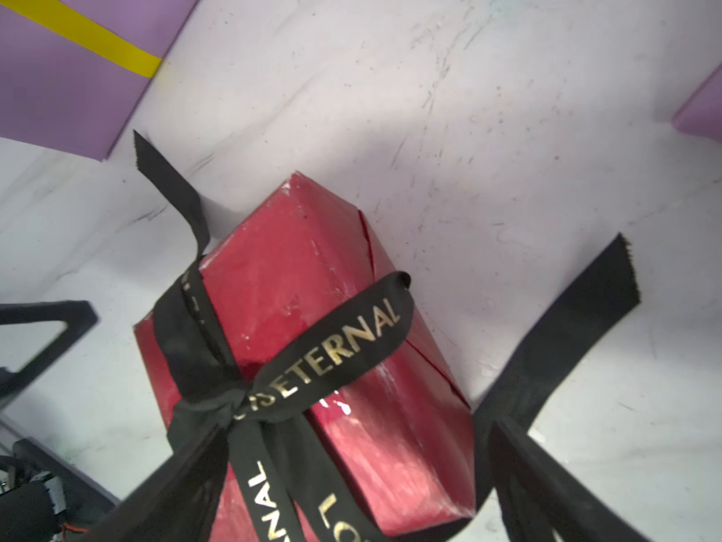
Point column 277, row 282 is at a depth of 130 mm.
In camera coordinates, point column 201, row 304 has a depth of 147 mm.
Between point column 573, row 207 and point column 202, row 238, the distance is 257 mm.
